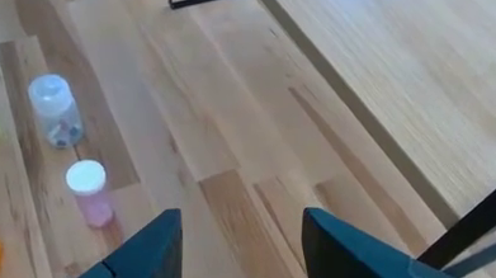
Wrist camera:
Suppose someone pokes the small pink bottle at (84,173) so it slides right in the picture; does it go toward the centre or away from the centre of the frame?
Toward the centre
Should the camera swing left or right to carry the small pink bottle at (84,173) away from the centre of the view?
Right
